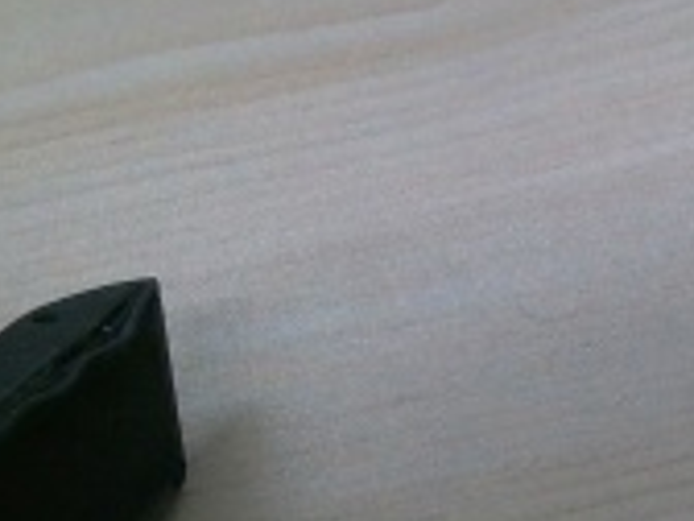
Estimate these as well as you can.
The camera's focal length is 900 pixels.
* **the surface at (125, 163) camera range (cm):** 12.4
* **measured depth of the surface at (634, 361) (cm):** 9.9
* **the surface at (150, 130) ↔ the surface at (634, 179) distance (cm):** 6.4
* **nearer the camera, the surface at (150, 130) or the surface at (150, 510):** surface at (150, 510)
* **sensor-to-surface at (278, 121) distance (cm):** 12.3
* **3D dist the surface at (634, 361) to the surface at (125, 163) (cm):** 7.0
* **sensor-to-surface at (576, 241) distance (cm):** 10.7
